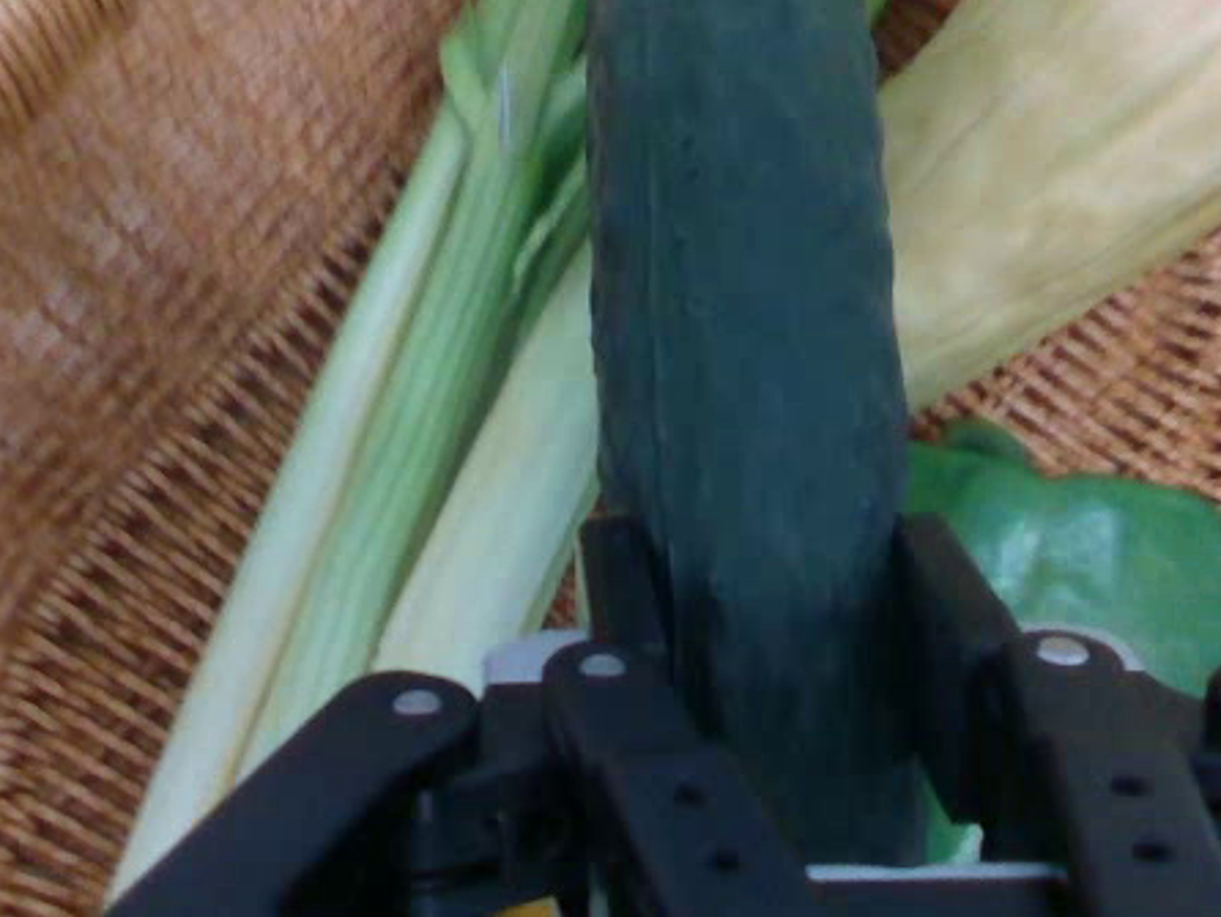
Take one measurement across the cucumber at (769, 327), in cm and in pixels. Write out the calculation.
Real size: about 3.2 cm
Opposite edges: (595, 338), (892, 320)
Size in pixels = sqrt((892 - 595)^2 + (338 - 320)^2) = 298 px
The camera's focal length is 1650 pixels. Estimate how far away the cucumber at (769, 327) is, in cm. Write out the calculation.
Distance from the camera = focal length * real size / size in pixels = 1650 * 3.2 / 298 = 17.7 cm
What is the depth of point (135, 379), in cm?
30.8
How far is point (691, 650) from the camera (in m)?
0.166
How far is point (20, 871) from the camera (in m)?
0.298
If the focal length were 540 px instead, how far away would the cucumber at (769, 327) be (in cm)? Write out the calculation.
Distance from the camera = focal length * real size / size in pixels = 540 * 3.2 / 298 = 5.8 cm
